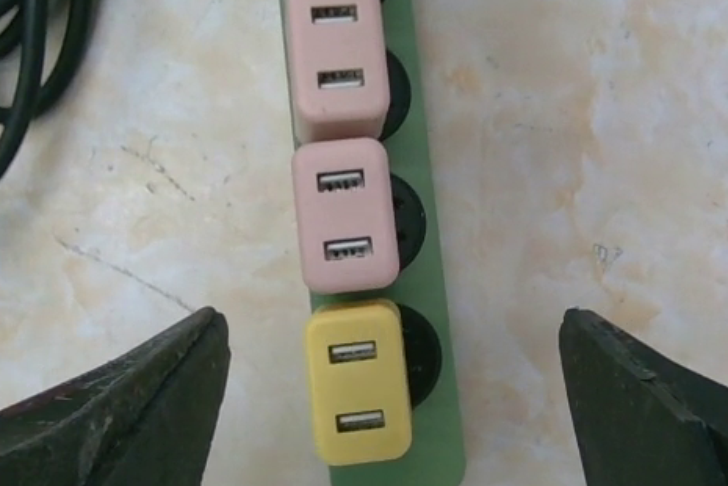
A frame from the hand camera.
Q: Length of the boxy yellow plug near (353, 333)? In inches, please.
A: 1.6 in.
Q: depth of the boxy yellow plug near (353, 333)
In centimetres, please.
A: 17.5 cm.
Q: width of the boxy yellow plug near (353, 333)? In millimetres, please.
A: 25 mm.
